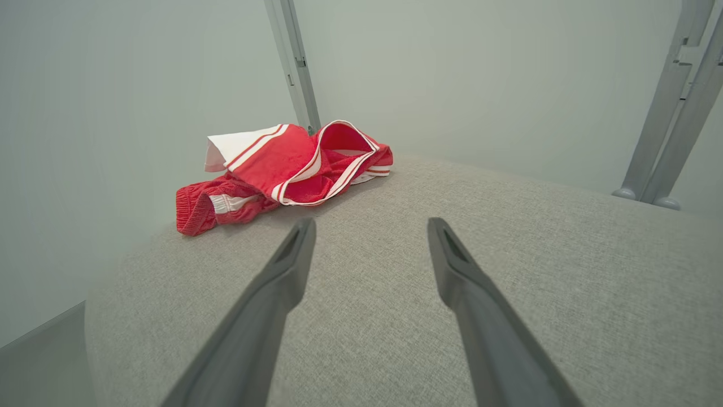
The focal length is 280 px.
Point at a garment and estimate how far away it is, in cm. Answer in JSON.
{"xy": [290, 168], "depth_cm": 35.2}
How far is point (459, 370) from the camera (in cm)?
17.5
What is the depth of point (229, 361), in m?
0.06
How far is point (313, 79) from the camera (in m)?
1.01
